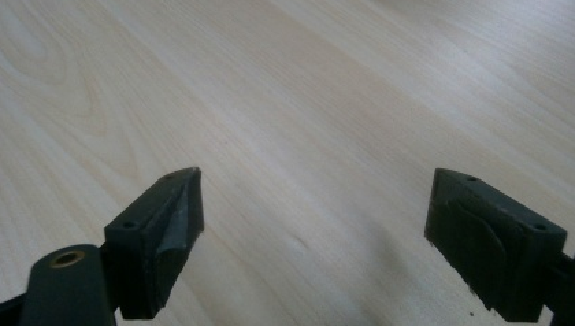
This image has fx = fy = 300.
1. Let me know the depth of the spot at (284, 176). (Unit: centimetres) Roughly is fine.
14 cm
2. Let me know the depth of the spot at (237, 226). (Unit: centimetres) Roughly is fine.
13 cm
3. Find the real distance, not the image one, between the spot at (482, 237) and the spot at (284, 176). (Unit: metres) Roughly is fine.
0.08 m
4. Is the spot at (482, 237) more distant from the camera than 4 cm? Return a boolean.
true
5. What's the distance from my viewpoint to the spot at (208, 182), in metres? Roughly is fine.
0.14 m
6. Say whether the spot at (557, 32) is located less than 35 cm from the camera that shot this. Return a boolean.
true
